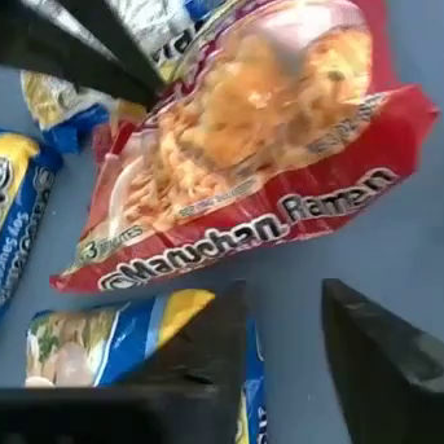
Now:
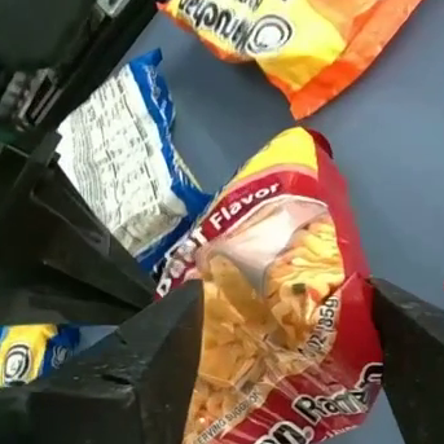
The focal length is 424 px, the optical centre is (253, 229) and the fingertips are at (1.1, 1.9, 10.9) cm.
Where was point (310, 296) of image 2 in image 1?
[344, 88]
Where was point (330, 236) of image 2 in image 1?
[367, 45]
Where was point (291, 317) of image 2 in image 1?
[322, 102]
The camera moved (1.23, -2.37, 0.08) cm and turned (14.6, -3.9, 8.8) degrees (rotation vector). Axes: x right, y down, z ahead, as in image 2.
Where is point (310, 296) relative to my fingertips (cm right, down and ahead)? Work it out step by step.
In image 1: (344, 88)
Lens distortion: small
Corrected for the turn = (344, 88) rotated by (-14.6, 3.9, -8.8) degrees = (355, 186)
Parallax in y = 186 - 296 = -110 px
Pixels from centre = 186 - 229 = -43 px
Depth = (focal length * move down - pixels from centre * move ahead) / parallax = (424 * (-2.37) - (-43) * 0.08) / (-110) = (-1004.88 - (-3.44)) / (-110) = -1001.44 / (-110) = 9.1 cm
Right of the camera = (x - centre x) * depth / focal length = (310 - 253) * 9.1 / 424 = 1.2 cm
Down from the camera = (y - centre y) * depth / focal length = (296 - 229) * 9.1 / 424 = 1.4 cm
Offset = (right, down, depth) - fingertips = (1.2, 1.4, 9.1) - (1.1, 1.9, 10.9) = (0.1, -0.5, -1.8) cm
If I closed now, would that point be between the fingertips? maybe
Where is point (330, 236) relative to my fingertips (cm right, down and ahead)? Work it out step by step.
In image 1: (367, 45)
Lens distortion: small
Corrected for the turn = (367, 45) rotated by (-14.6, 3.9, -8.8) degrees = (368, 144)
Parallax in y = 144 - 236 = -92 px
Pixels from centre = 144 - 229 = -85 px
Depth = (focal length * move down - pixels from centre * move ahead) / parallax = (424 * (-2.37) - (-85) * 0.08) / (-92) = (-1004.88 - (-6.8)) / (-92) = -998.08 / (-92) = 10.8 cm
Right of the camera = (x - centre x) * depth / focal length = (330 - 253) * 10.8 / 424 = 2.0 cm
Down from the camera = (y - centre y) * depth / focal length = (236 - 229) * 10.8 / 424 = 0.2 cm
Offset = (right, down, depth) - fingertips = (2.0, 0.2, 10.8) - (1.1, 1.9, 10.9) = (0.9, -1.7, -0.1) cm
If I closed now, would that point be between the fingertips? maybe
